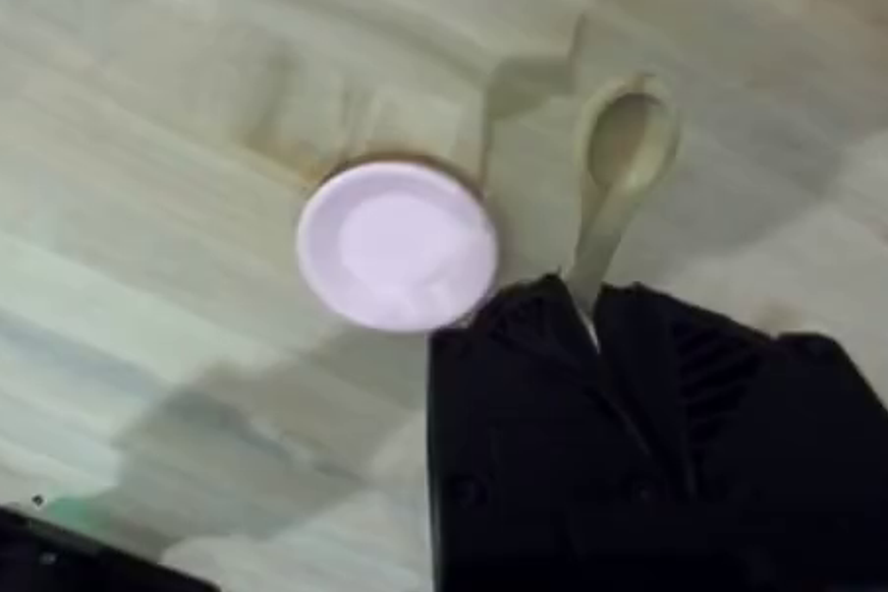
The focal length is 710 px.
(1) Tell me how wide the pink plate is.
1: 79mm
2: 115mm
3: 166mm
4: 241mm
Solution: 1: 79mm
